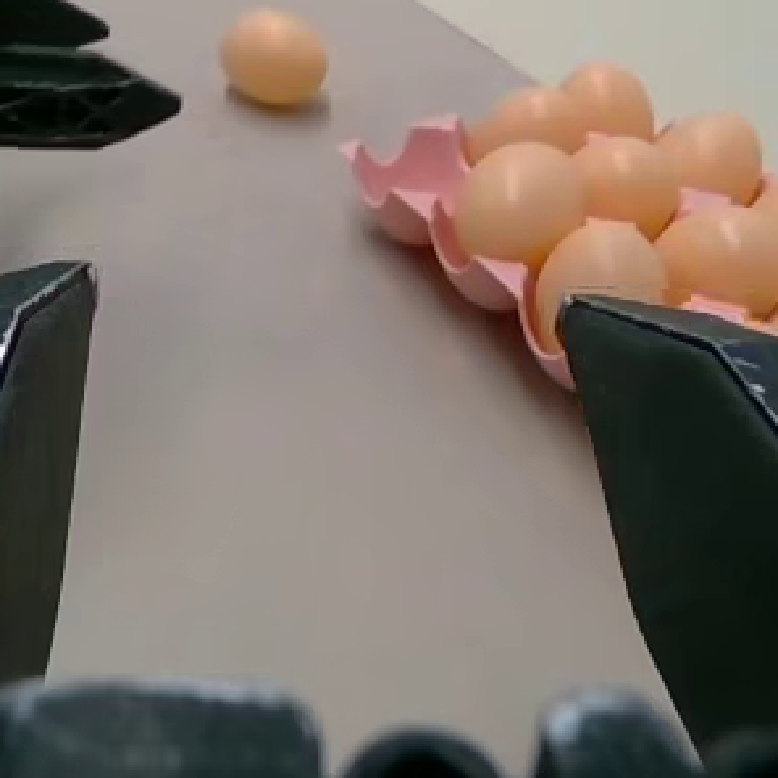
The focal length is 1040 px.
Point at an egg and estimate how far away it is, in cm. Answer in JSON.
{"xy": [274, 56], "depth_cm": 43.5}
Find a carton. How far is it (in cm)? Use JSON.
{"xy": [387, 169], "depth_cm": 38.8}
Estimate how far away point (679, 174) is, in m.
0.366
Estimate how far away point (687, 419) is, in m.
0.078
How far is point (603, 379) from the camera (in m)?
0.095
